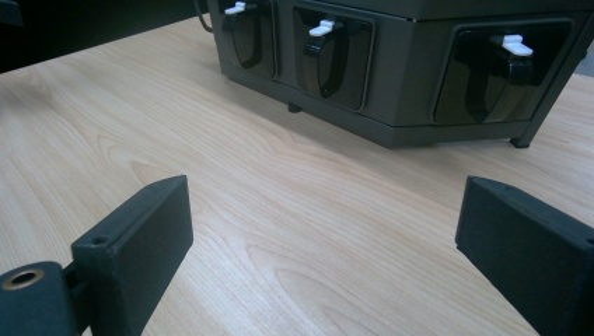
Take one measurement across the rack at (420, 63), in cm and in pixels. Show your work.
Actual span ≈ 39.2 cm
Edges: (223, 74), (572, 74)
Span in pixels = 572 - 223 = 349 px
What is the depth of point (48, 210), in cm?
26.4
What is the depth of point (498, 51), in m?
0.23
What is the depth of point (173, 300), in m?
0.20
